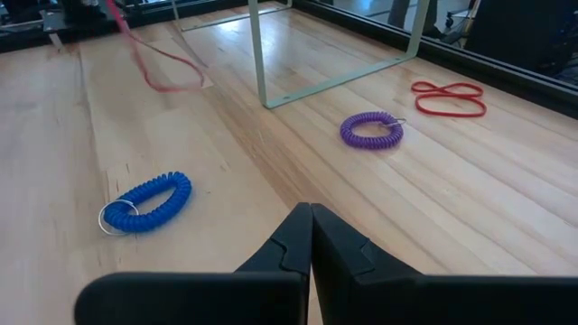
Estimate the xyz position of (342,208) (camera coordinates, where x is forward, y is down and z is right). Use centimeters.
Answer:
(20.0, 3.1, 3.9)

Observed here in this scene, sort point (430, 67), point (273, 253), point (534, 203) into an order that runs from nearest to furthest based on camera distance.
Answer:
point (273, 253), point (534, 203), point (430, 67)

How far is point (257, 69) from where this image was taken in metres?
0.279

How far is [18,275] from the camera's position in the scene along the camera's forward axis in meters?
0.173

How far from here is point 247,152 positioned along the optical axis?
0.251 meters

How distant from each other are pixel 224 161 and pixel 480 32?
236.7 cm

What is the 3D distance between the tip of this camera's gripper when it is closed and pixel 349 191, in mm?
109

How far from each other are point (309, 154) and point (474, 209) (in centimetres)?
12.4

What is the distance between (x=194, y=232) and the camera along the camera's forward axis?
0.191 meters

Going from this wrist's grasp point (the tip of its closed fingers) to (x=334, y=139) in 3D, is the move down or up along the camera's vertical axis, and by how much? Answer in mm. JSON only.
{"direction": "up", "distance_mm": 40}

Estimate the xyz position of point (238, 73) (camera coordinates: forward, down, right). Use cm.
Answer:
(36.9, -11.4, -6.0)

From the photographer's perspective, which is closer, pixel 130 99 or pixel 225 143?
pixel 225 143

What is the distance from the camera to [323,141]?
10.13 inches

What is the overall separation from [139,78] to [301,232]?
0.370 m

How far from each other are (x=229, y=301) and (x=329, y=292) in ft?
0.164

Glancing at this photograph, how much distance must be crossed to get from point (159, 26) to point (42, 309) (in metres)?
0.512

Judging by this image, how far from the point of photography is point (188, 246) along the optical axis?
0.183 m

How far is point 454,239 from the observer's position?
0.179 meters

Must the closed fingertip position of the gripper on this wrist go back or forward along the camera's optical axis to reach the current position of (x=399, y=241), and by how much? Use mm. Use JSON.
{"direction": "forward", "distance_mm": 71}

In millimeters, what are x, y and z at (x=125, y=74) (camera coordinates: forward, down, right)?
(381, -118, -211)

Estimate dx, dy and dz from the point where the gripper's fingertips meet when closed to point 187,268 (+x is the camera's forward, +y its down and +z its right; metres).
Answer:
(0.063, 0.043, -0.069)

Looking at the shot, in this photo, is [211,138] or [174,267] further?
[211,138]

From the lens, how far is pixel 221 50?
0.430m

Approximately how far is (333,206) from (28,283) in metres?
0.190

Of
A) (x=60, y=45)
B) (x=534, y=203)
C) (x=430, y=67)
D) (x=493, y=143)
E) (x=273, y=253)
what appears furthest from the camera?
(x=60, y=45)

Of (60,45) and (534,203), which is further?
(60,45)

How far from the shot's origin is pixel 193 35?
0.488m
